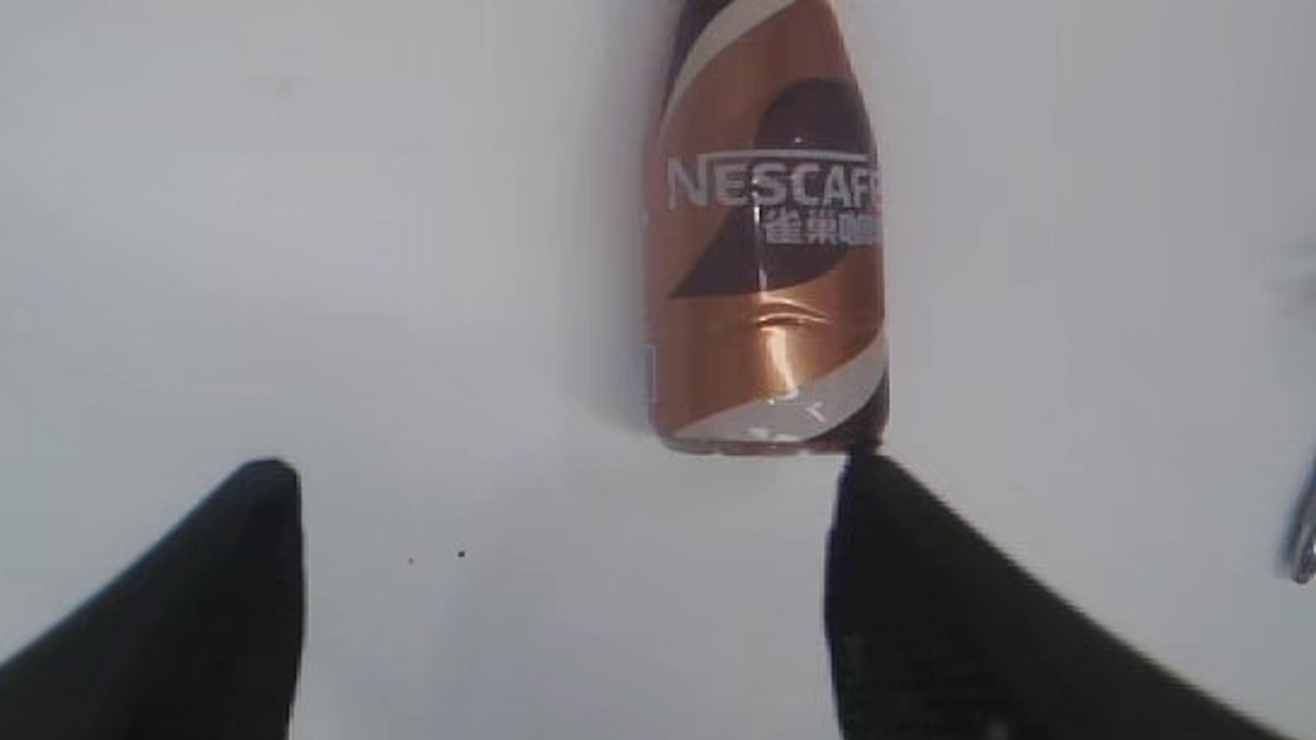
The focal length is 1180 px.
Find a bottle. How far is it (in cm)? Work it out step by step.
Pixel: (767, 355)
Endpoints: (657, 118), (864, 112)
Size in pixels = √((864 − 657)² + (118 − 112)²) = 207 px
Physical size ≈ 4.8 cm
Depth = focal length × physical size / size in pixels = 1180 × 4.8 / 207 = 27.4 cm
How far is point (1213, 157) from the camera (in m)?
0.348
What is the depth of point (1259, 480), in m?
0.343
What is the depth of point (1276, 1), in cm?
35.4
